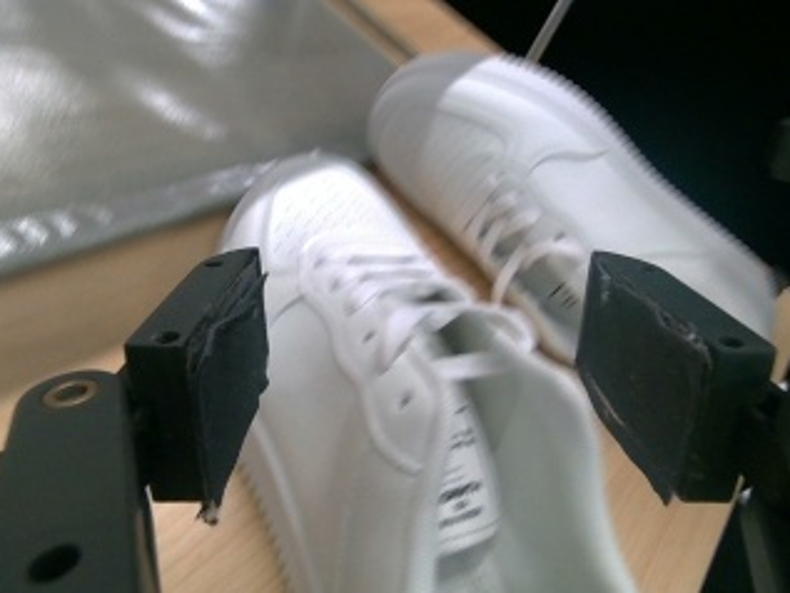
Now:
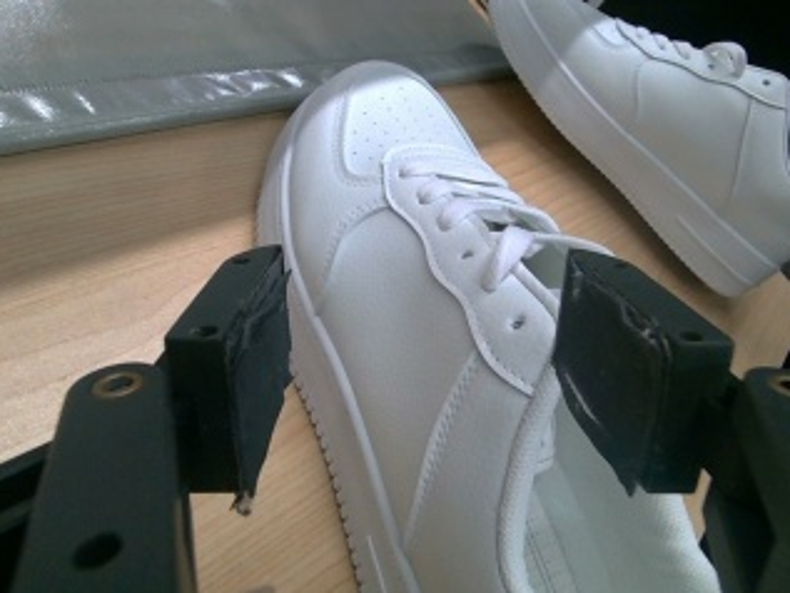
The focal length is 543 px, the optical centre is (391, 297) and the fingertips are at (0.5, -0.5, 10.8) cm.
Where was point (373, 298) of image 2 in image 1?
[291, 387]
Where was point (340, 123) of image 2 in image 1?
[265, 219]
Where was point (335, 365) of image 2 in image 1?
[268, 455]
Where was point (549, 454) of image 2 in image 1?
[487, 522]
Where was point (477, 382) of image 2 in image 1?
[371, 462]
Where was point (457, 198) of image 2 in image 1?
[364, 281]
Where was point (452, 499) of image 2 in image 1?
[364, 574]
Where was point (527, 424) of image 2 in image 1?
[418, 502]
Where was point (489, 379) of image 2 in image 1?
[379, 460]
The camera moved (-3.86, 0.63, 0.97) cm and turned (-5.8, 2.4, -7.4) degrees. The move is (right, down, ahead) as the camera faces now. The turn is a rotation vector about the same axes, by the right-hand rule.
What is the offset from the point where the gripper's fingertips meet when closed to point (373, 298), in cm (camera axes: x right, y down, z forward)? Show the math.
Match in image 1: (291, 387)
Lens distortion: small
Without the rotation = (291, 387) rotated by (5.8, -2.4, 7.4) degrees = (261, 317)
Shift in x = 261 - 373 = -112 px
Pixels from centre = 261 - 391 = -130 px
Depth = (focal length * move right - pixels from centre * move ahead) / shift = (543 * (-3.86) - (-130) * 0.97) / (-112) = (-2095.98 - (-126.1)) / (-112) = -1969.88 / (-112) = 17.6 cm
Right of the camera = (x - centre x) * depth / focal length = (373 - 391) * 17.6 / 543 = -0.6 cm
Down from the camera = (y - centre y) * depth / focal length = (298 - 297) * 17.6 / 543 = 0.0 cm
From the fingertips = (right, down, depth) - fingertips = (-0.6, 0.0, 17.6) - (0.5, -0.5, 10.8) = (-1.1, 0.5, 6.8) cm
Would the fingertips close on that exact spot? no
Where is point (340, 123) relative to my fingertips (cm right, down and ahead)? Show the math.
Match in image 1: (265, 219)
Lens distortion: small
Without the rotation = (265, 219) rotated by (5.8, -2.4, 7.4) degrees = (253, 143)
Shift in x = 253 - 340 = -87 px
Pixels from centre = 253 - 391 = -138 px
Depth = (focal length * move right - pixels from centre * move ahead) / shift = (543 * (-3.86) - (-138) * 0.97) / (-87) = (-2095.98 - (-133.86)) / (-87) = -1962.12 / (-87) = 22.6 cm
Right of the camera = (x - centre x) * depth / focal length = (340 - 391) * 22.6 / 543 = -2.1 cm
Down from the camera = (y - centre y) * depth / focal length = (123 - 297) * 22.6 / 543 = -7.2 cm
From the fingertips = (right, down, depth) - fingertips = (-2.1, -7.2, 22.6) - (0.5, -0.5, 10.8) = (-2.6, -6.7, 11.8) cm
Would the fingertips close on that exact spot? no
